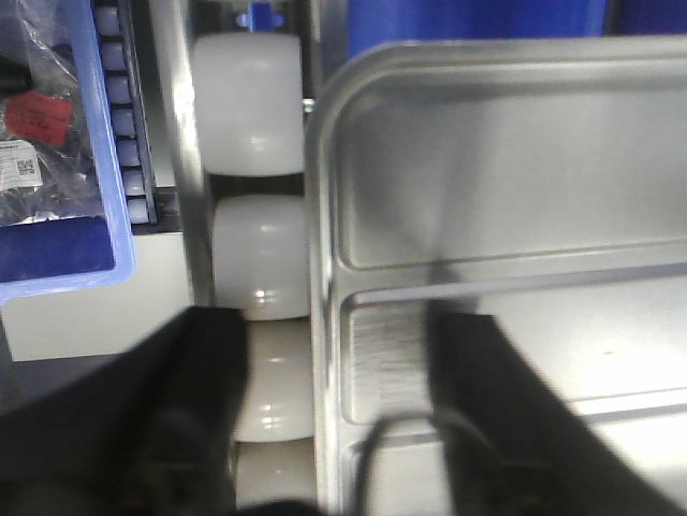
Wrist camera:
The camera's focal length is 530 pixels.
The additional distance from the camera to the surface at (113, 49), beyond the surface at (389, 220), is 40.7 cm.
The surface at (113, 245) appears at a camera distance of 52.5 cm.
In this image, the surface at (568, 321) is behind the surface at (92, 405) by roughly 6.1 cm.
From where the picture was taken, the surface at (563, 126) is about 10.7 cm away.
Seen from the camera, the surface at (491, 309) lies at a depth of 12.6 cm.
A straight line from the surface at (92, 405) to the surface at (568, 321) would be 11.3 cm long.
